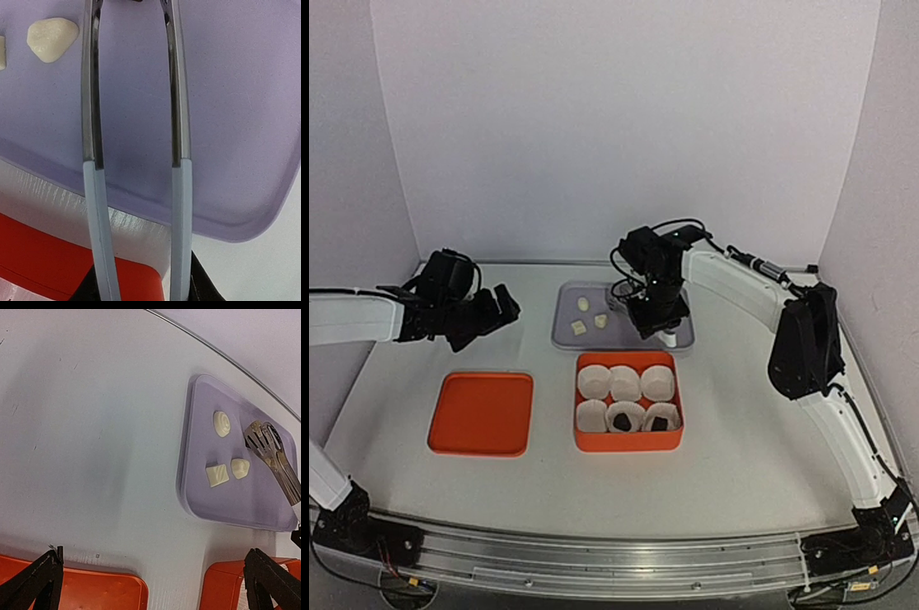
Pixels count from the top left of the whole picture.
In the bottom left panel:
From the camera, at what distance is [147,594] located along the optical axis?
19.7 centimetres

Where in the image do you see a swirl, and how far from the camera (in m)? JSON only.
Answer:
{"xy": [222, 423], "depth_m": 0.304}

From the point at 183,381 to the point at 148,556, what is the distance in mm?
241

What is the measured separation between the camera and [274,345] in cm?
34.9

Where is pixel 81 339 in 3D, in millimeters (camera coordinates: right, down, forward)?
(-90, -156, 237)

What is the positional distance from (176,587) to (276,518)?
0.776ft

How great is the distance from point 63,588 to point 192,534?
0.161 metres

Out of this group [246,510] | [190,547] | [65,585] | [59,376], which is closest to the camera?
[65,585]

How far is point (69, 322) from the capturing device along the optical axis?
9.22 inches

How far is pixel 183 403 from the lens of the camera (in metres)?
0.290

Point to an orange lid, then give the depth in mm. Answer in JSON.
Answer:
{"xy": [94, 591], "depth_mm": 180}

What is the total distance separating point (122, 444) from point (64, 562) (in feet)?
0.452

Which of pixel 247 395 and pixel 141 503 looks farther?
pixel 247 395

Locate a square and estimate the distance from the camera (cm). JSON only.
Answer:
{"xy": [216, 475], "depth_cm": 27.0}

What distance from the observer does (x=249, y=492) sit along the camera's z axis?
31.3cm

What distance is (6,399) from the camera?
0.182 m

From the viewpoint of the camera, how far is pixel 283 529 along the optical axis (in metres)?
0.342

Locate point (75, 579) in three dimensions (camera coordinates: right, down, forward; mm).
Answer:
(-73, 116, 175)

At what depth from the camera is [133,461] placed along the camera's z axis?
23.5cm

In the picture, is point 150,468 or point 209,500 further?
point 209,500
